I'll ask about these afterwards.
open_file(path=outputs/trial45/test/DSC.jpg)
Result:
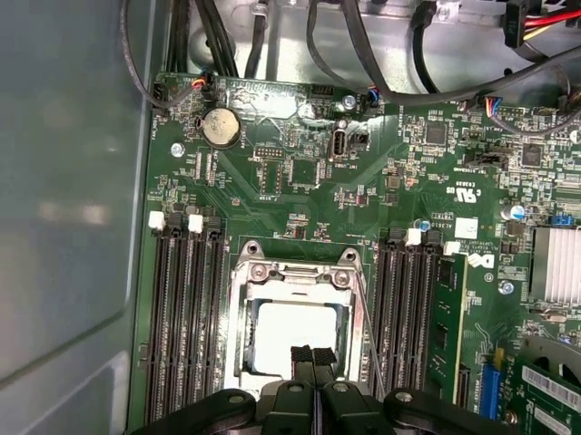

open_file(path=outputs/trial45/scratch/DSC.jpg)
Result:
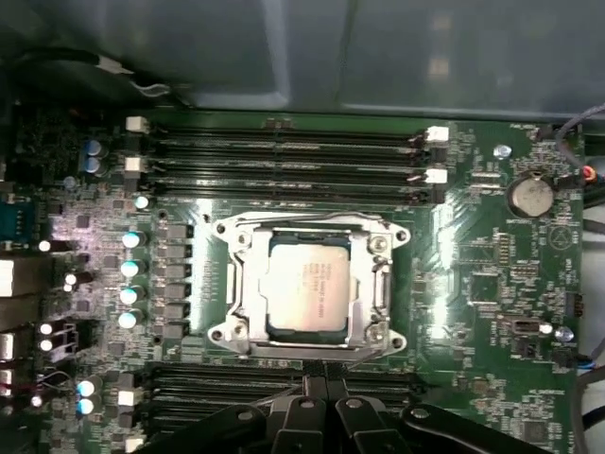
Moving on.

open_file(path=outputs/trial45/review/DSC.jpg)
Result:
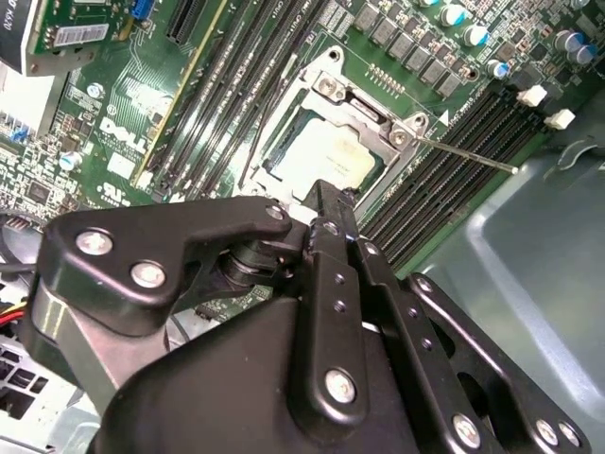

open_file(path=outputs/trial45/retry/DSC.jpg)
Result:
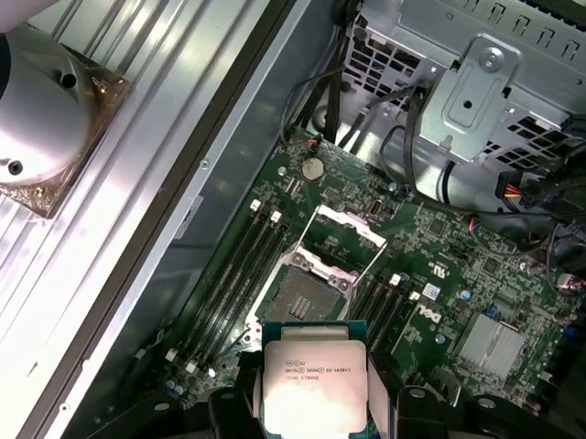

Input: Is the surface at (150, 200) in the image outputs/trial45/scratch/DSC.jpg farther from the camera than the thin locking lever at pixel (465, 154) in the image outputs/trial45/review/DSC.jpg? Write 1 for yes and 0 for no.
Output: 1
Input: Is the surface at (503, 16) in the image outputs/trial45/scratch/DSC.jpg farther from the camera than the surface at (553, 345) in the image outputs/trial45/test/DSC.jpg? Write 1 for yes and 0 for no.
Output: 0
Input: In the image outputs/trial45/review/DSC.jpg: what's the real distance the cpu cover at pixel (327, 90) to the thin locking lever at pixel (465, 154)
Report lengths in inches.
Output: around 2.9 inches
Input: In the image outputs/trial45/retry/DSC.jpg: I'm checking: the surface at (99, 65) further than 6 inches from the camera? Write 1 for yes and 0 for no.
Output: 1
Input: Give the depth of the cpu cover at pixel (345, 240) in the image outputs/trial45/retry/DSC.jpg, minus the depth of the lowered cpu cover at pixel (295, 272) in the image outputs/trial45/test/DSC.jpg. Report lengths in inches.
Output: 5.0 inches
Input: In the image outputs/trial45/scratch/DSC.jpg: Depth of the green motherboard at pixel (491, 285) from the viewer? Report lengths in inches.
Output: around 7.7 inches
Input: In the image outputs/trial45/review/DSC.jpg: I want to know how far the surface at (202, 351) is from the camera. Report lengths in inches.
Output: around 2.5 inches
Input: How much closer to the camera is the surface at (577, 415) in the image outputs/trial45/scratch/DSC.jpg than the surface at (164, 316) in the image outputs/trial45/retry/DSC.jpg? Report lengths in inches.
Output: 4.7 inches
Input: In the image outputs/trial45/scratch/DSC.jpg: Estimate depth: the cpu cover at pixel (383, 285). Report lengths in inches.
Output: around 7.5 inches
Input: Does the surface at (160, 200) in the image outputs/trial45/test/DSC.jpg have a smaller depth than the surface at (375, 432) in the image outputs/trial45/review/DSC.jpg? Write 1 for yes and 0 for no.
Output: 0
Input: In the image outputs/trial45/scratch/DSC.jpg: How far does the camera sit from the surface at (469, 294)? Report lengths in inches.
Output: around 7.7 inches
